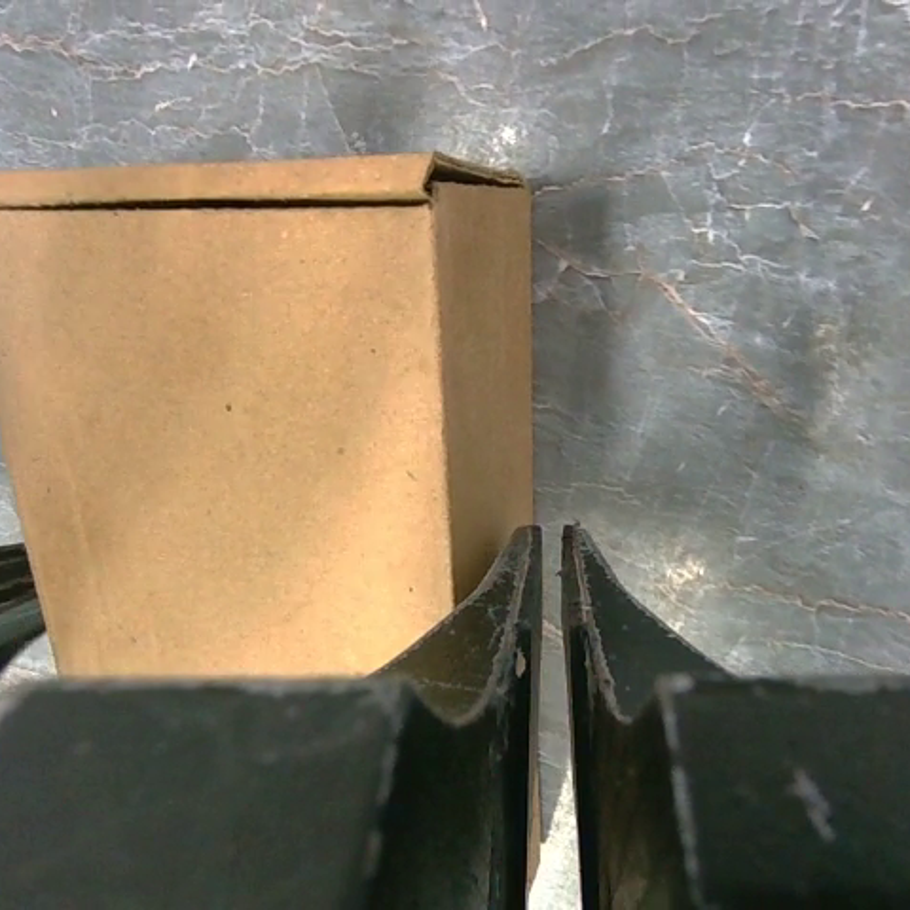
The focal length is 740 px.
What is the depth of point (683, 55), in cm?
14.0
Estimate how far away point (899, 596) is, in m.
0.163
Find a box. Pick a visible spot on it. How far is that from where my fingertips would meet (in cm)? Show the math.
Where the fingertips would meet: at (548, 547), depth: about 14.9 cm
Box: at (256, 368), depth: about 11.9 cm
Forward = object depth - fingertip depth = 11.9 - 14.9 = -3.0 cm
Right of the fingertips: about -4.6 cm
Down from the fingertips: about -3.2 cm
Straight-line distance = sqrt(forward^2 + right^2 + down^2) = sqrt((-3.0)^2 + (-4.6)^2 + (-3.2)^2) = 6.4 cm
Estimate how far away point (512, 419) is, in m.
0.149
